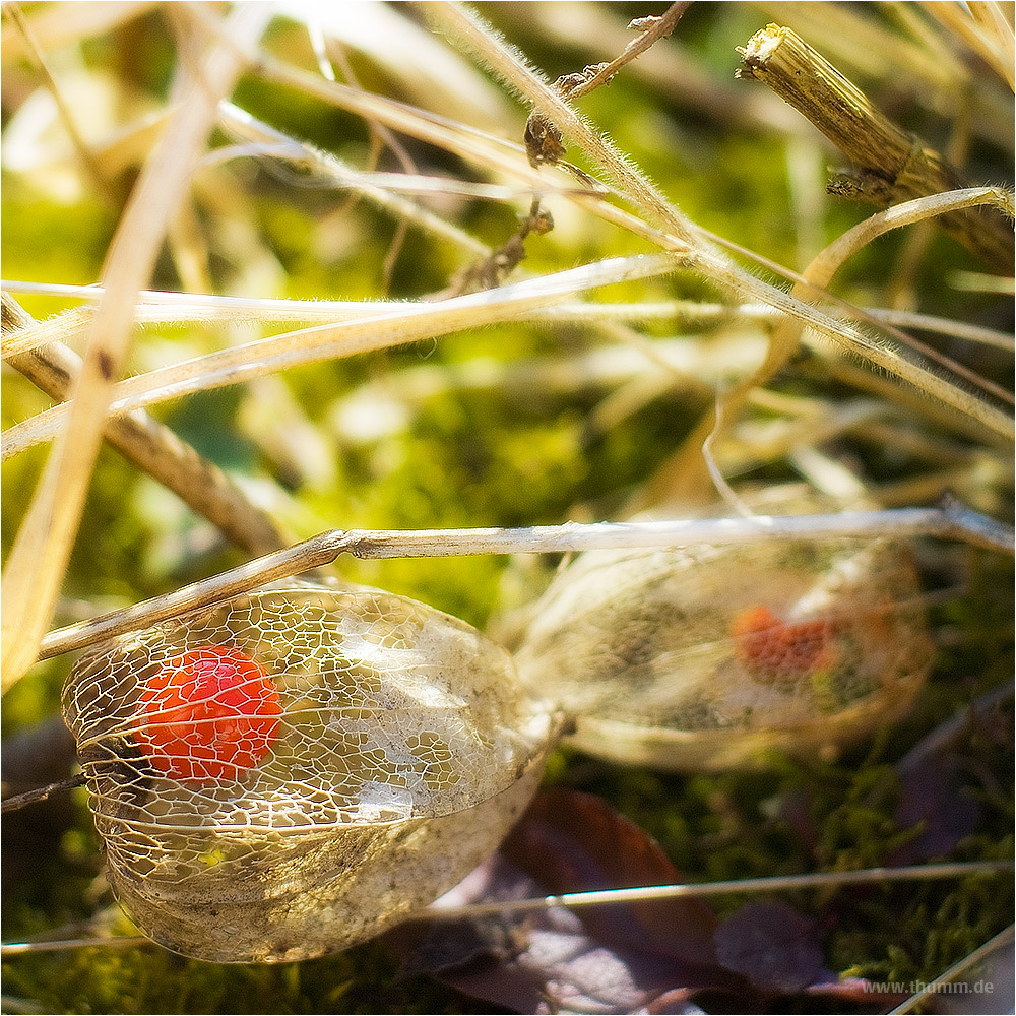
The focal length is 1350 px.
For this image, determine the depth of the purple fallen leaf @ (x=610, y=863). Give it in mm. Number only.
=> 145
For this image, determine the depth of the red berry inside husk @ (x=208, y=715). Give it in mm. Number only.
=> 124
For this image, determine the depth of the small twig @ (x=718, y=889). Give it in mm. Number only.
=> 137
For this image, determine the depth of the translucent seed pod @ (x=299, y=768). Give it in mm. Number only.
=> 125
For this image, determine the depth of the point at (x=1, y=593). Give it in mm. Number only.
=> 115
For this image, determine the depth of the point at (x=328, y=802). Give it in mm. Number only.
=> 124
